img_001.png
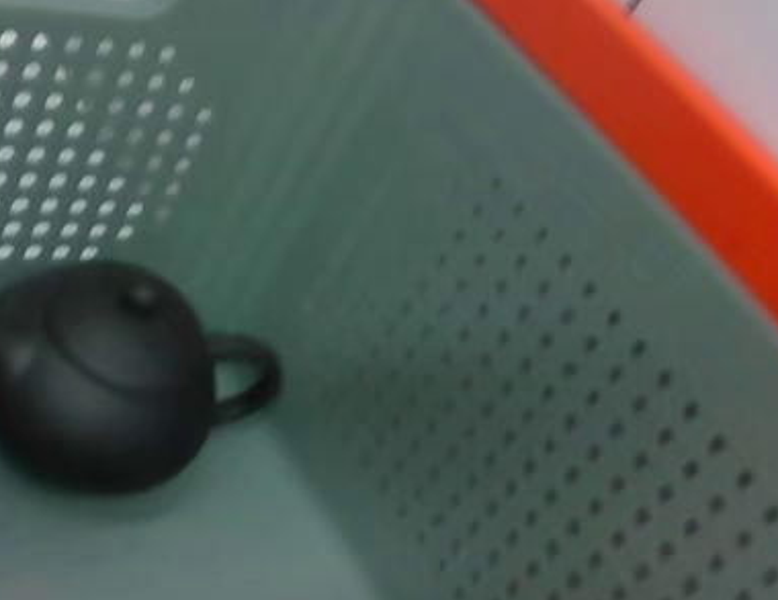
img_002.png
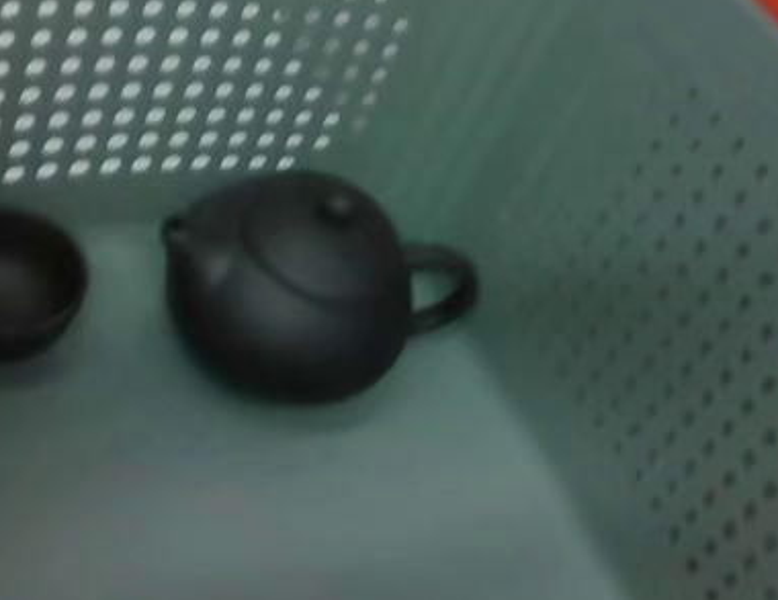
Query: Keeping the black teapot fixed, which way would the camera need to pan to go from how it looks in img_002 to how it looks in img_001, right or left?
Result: Right
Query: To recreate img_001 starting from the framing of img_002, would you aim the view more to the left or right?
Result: Right
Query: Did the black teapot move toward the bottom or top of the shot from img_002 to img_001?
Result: Bottom
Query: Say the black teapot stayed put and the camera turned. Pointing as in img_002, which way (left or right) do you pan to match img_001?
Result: Right
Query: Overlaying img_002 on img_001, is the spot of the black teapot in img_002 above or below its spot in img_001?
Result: Above
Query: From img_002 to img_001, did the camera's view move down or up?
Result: Up
